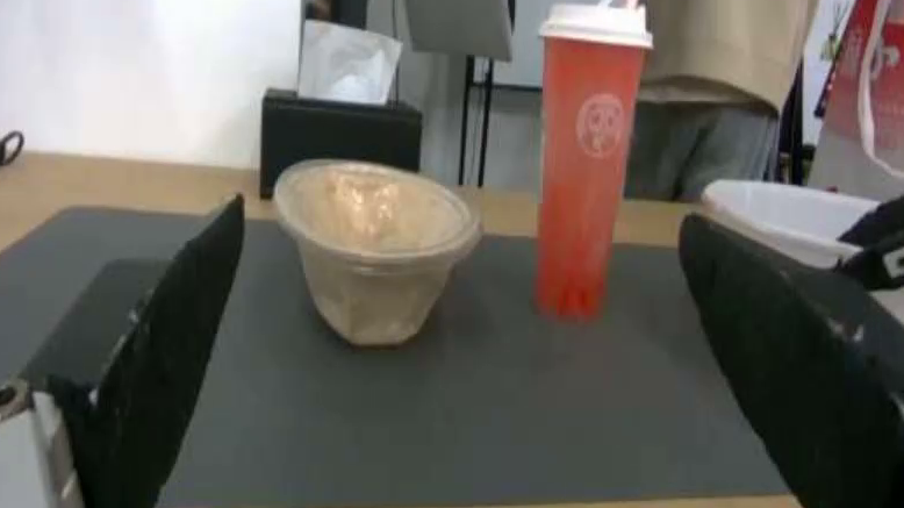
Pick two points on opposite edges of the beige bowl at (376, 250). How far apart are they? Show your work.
Real size ≈ 13.5 cm
Opposite edges: (277, 185), (440, 292)
Apparent size = √((440 - 277)² + (292 - 185)²) = 195 px
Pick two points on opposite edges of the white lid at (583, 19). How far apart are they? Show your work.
Real size ≈ 7.2 cm
Opposite edges: (549, 16), (646, 27)
Apparent size = √((646 - 549)² + (27 - 16)²) = 98 px
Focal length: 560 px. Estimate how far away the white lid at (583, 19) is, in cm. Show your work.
Depth = focal length · real size / apparent size = 560 · 7.2 / 98 = 41.1 cm
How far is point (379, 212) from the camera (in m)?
0.50
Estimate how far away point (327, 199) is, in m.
0.49
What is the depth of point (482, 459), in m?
0.30
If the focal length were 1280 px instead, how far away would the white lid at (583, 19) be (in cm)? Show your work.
Depth = focal length · real size / apparent size = 1280 · 7.2 / 98 = 94.0 cm
